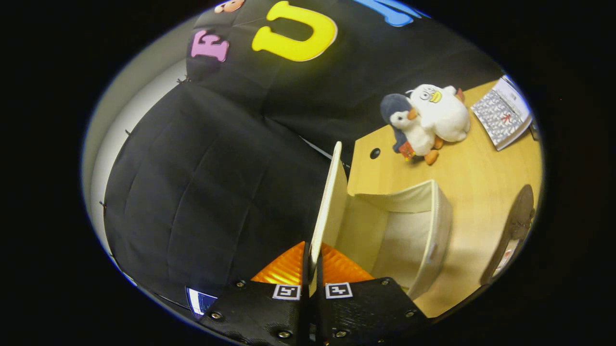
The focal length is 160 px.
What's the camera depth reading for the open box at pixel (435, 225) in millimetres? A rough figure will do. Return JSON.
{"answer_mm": 168}
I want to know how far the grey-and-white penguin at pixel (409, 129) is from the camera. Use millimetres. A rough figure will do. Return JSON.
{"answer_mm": 338}
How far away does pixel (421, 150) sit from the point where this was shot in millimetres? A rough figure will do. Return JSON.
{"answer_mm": 358}
